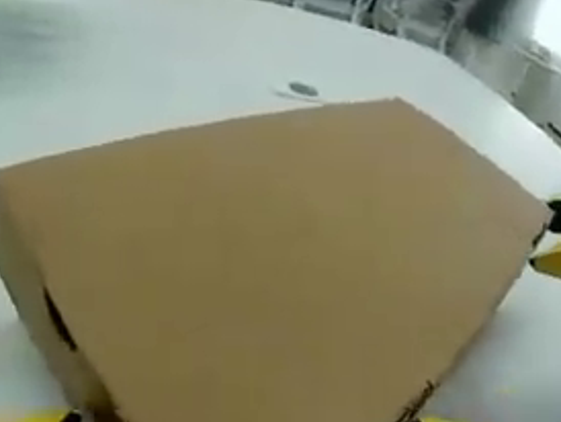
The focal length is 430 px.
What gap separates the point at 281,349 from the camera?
118 millimetres

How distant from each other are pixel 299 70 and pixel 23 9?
47.3 centimetres

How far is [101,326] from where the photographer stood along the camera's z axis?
0.348ft

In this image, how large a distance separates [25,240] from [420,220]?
16.4 cm

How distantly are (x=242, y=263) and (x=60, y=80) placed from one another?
0.373 m

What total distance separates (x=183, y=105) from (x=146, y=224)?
11.93 inches

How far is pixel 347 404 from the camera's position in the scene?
0.109 meters

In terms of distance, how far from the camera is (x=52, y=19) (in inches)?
21.64

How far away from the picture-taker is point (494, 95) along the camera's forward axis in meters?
0.978

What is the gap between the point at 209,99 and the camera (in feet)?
1.470

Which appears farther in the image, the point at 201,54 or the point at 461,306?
the point at 201,54

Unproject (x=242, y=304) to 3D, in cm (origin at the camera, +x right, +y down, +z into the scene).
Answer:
(-1.1, 2.8, 12.7)

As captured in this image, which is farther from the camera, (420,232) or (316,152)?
(316,152)

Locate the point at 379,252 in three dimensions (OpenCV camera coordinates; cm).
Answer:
(3.9, 1.6, 16.6)

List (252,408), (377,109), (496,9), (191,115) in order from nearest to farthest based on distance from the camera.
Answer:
(252,408) → (377,109) → (191,115) → (496,9)

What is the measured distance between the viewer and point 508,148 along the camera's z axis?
2.165 ft

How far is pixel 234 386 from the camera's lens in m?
0.105

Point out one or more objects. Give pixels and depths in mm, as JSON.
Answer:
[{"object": "closed brown cardboard shoe box", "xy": [267, 283], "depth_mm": 136}]
